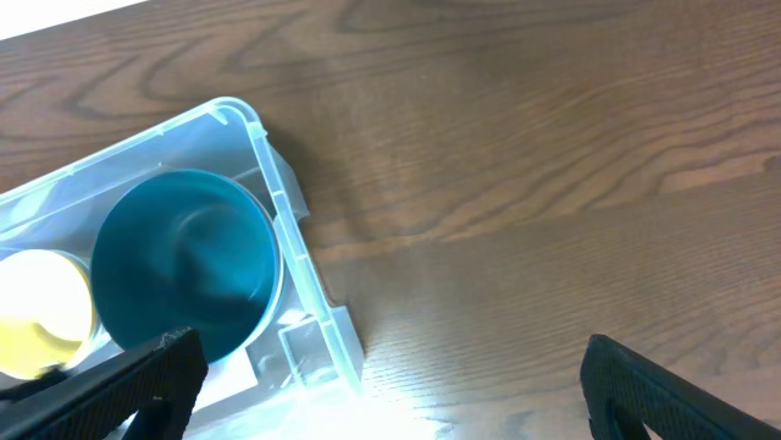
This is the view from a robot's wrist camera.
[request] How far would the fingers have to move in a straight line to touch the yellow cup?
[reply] 44.3cm
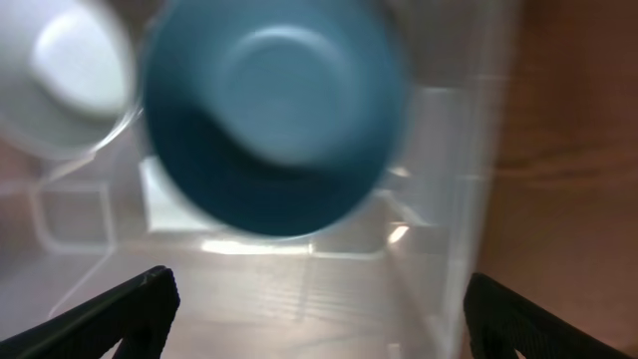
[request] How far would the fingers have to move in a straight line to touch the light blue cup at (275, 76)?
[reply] 20.4cm
